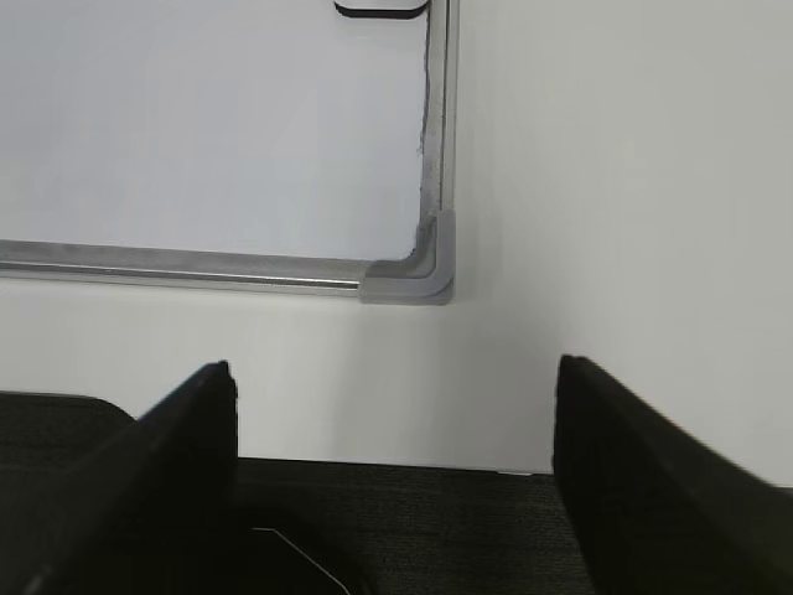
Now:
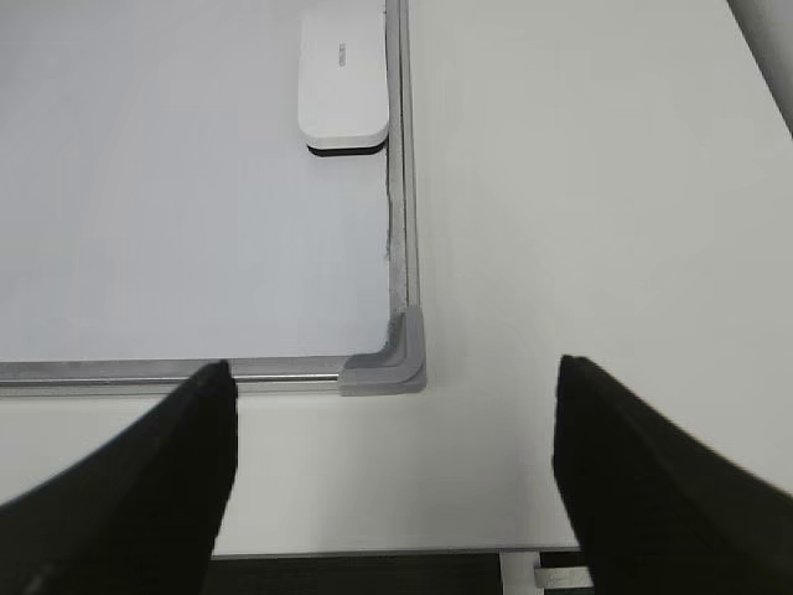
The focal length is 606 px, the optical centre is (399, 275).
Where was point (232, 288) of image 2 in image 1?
[244, 172]
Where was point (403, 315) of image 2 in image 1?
[434, 220]
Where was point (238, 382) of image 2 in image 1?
[250, 281]
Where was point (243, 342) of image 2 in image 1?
[255, 236]
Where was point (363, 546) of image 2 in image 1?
[376, 460]
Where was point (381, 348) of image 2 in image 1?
[406, 256]
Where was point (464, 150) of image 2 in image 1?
[519, 20]
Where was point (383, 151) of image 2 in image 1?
[423, 16]
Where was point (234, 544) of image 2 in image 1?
[244, 448]
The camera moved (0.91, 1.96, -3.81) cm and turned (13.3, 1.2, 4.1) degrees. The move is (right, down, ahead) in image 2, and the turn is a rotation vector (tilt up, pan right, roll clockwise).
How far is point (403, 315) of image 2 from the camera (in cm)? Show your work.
Same point in image 1: (434, 220)
Lens distortion: small
Corrected for the turn = (434, 220) rotated by (-13.3, -1.2, -4.1) degrees = (422, 359)
Shift in y = 359 - 315 = 44 px
Pixels from centre = 359 - 275 = 84 px
Depth = (focal length × move down - pixels from centre × move ahead) / shift = (606 × 1.96 - 84 × (-3.81)) / 44 = (1187.76 - (-320.04)) / 44 = 1507.8 / 44 = 34.3 cm
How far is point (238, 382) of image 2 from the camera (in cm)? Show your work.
Same point in image 1: (250, 281)
Lens distortion: small
Corrected for the turn = (250, 281) rotated by (-13.3, -1.2, -4.1) degrees = (237, 437)
Shift in y = 437 - 382 = 55 px
Pixels from centre = 437 - 275 = 162 px
Depth = (focal length × move down - pixels from centre × move ahead) / shift = (606 × 1.96 - 162 × (-3.81)) / 55 = (1187.76 - (-617.22)) / 55 = 1804.98 / 55 = 32.8 cm
